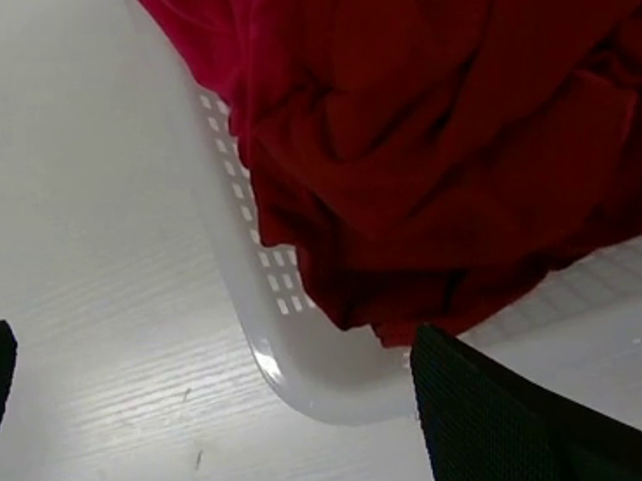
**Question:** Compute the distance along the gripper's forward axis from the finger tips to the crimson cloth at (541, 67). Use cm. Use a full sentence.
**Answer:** The approach-axis offset between the TCP and the crimson cloth at (541, 67) is 12.9 centimeters.

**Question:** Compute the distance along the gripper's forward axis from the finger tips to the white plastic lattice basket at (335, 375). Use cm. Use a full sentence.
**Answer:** The approach-axis offset between the TCP and the white plastic lattice basket at (335, 375) is 5.2 centimeters.

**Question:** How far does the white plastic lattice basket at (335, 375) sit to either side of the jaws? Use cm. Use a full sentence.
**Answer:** Measured left/right from the fingertips, the white plastic lattice basket at (335, 375) sits 4.3 centimeters right.

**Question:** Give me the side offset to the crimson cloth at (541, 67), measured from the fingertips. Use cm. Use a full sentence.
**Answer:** The TCP must translate sideways to align with the crimson cloth at (541, 67), by 11.5 centimeters right.

